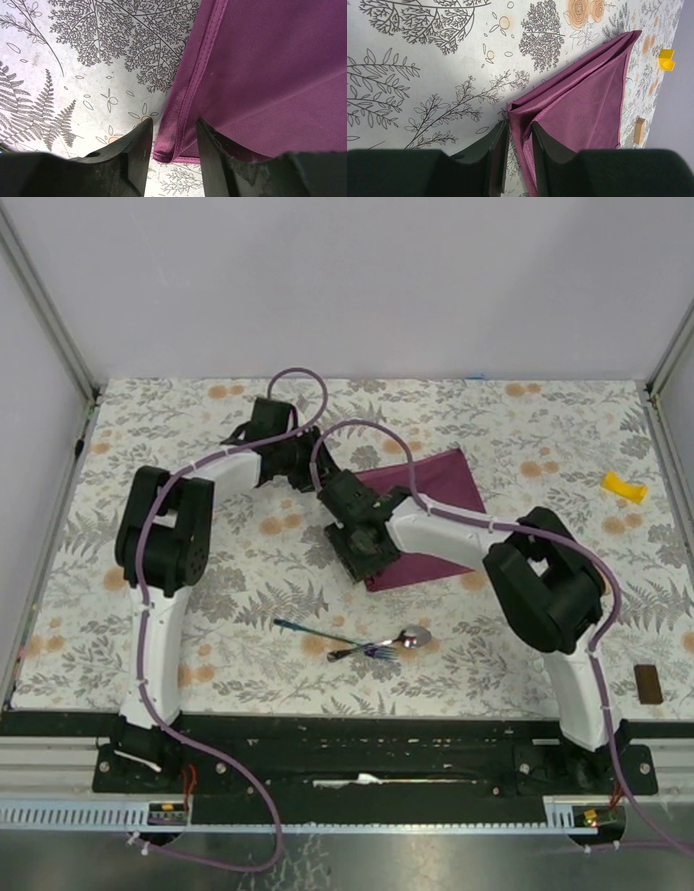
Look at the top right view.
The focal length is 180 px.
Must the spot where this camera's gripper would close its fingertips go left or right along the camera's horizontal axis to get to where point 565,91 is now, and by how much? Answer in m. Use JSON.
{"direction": "right", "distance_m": 0.047}

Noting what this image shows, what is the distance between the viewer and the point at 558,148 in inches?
3.32

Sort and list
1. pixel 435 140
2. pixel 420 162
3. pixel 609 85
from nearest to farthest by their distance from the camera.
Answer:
pixel 420 162, pixel 435 140, pixel 609 85

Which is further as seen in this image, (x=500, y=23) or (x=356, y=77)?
(x=500, y=23)

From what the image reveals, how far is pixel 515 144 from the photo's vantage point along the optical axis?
0.160 meters

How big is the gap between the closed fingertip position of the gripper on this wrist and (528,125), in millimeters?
12

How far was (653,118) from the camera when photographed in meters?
0.648

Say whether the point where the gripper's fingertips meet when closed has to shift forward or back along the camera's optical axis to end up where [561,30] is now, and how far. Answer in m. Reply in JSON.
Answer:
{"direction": "forward", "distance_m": 0.023}

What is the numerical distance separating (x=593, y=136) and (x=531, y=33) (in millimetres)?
211

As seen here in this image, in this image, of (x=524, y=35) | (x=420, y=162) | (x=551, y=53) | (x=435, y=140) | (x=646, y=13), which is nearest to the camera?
(x=420, y=162)

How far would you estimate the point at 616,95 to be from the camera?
306mm

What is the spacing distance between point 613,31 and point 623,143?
29.8 cm

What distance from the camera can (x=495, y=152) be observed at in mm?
83

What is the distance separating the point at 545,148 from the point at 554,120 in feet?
0.361

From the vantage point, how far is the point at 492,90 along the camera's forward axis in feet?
0.449

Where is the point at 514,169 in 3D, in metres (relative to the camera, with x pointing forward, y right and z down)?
(0.178, -0.007, 0.070)

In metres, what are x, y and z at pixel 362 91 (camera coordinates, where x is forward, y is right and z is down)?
(0.086, -0.078, -0.004)

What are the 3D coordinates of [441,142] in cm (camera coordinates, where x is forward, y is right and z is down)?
(12.0, -5.4, 2.8)

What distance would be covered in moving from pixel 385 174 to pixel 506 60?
0.117 meters

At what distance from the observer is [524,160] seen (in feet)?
0.565

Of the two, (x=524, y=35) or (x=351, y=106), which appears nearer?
(x=351, y=106)

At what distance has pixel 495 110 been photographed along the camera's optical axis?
144mm

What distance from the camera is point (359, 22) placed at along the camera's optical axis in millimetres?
79

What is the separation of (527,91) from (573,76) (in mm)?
58

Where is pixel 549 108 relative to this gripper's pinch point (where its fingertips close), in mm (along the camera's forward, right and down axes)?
(21, 30, -11)

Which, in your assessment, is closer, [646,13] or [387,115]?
[387,115]

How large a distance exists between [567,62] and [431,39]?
137 mm
